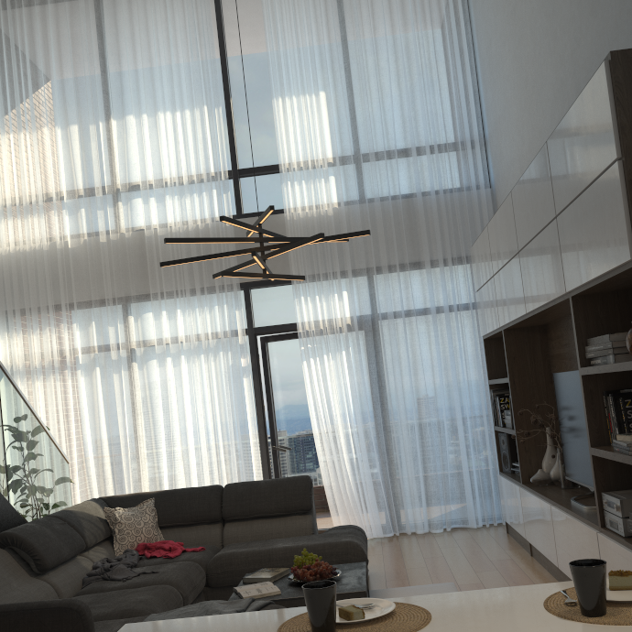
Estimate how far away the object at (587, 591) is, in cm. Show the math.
Opposite edges: (587, 558), (589, 617)
True span ≈ 10.7 cm
Apparent span = √((589 − 587)² + (617 − 558)²) = 59 px
Focal length ≈ 810 px
Distance = focal length × true span ÷ apparent span = 810 × 10.7 ÷ 59 = 146.9 cm
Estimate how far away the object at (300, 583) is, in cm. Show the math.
Opposite edges: (288, 579), (342, 573)
True span ≈ 28.9 cm
Apparent span = √((342 − 288)² + (579 − 573)²) = 54 px
Distance = focal length × true span ÷ apparent span = 810 × 28.9 ÷ 54 = 433.5 cm
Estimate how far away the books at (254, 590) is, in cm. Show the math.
Opposite edges: (238, 594), (278, 587)
True span ≈ 21.2 cm
Apparent span = √((278 − 238)² + (594 − 587)²) = 41 px
Distance = focal length × true span ÷ apparent span = 810 × 21.2 ÷ 41 = 418.8 cm
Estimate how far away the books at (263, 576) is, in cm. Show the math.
Opposite edges: (243, 577), (289, 573)
True span ≈ 25.7 cm
Apparent span = √((289 − 243)² + (577 − 573)²) = 46 px
Distance = focal length × true span ÷ apparent span = 810 × 25.7 ÷ 46 = 452.5 cm
